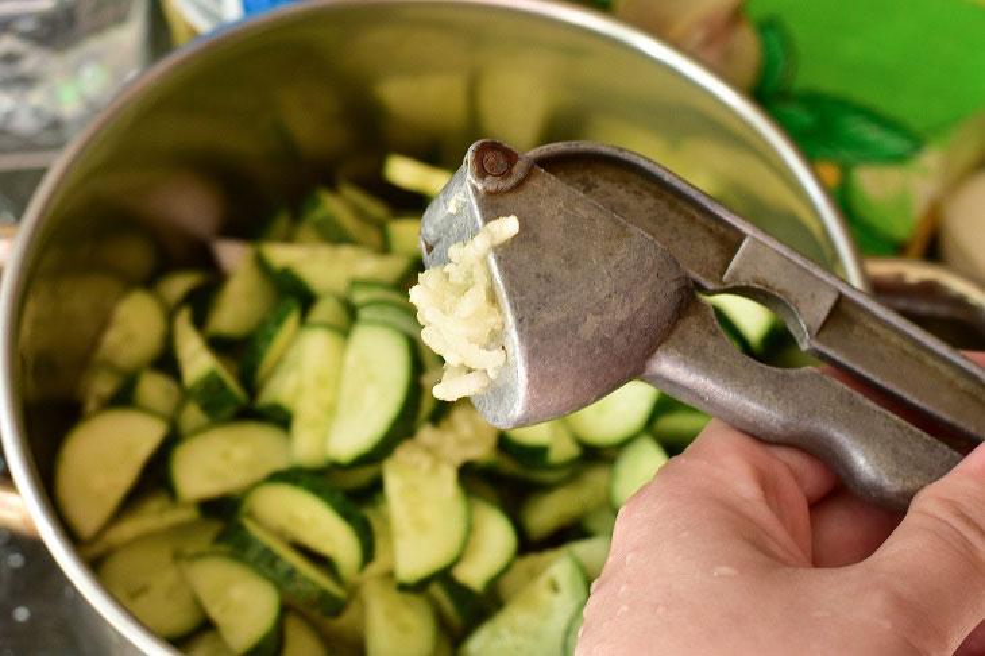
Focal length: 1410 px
Checking the cucumber slice with green skin near x=328, y=266 against the minced garlic paste near x=464, y=313, the farther from the camera turns out to be the cucumber slice with green skin.
Physically, the cucumber slice with green skin near x=328, y=266 is about 5 centimetres in length.
From one end to the other, the minced garlic paste near x=464, y=313 is roughly 4 centimetres.
Measured across, the minced garlic paste near x=464, y=313 comes to 2 centimetres.
